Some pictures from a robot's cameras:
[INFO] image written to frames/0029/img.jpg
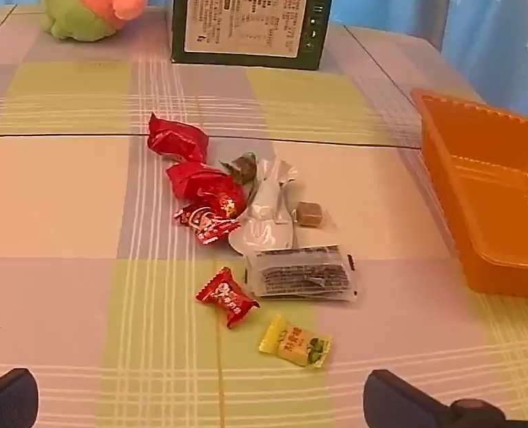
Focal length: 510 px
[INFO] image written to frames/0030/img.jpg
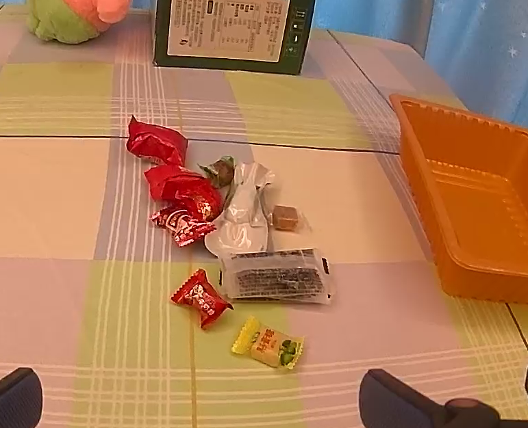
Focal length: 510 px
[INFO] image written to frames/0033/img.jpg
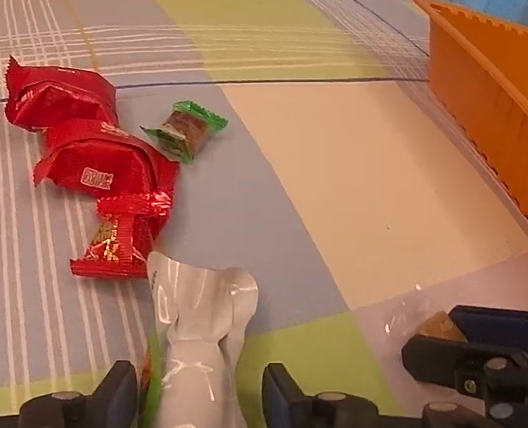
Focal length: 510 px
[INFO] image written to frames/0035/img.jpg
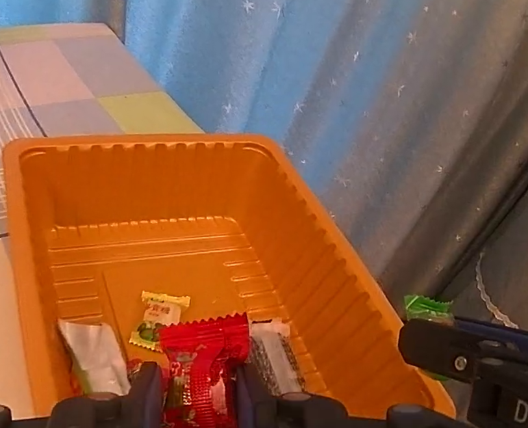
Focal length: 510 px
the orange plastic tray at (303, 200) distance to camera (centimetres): 37
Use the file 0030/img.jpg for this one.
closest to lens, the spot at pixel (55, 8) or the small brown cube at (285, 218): small brown cube at (285, 218)
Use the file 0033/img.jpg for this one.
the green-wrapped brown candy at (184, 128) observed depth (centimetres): 25
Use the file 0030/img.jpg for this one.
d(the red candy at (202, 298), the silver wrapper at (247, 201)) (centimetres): 11
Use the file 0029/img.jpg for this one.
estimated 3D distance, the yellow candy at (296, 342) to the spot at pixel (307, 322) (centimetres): 3
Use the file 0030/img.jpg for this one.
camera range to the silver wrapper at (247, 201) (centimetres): 44
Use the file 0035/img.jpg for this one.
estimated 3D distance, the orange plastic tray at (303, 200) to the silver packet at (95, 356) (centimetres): 19
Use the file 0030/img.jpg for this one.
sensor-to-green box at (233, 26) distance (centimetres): 63
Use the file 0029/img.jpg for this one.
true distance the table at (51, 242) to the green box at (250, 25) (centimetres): 40
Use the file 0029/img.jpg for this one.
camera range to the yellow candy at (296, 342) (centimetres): 34
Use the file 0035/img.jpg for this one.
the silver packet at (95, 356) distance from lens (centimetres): 26
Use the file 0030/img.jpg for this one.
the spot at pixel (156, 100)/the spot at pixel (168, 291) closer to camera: spot at pixel (168, 291)
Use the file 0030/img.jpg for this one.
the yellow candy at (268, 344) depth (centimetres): 34
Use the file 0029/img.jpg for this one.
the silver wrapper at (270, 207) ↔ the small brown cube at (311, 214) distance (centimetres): 4
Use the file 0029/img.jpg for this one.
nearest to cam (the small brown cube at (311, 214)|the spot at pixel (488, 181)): small brown cube at (311, 214)
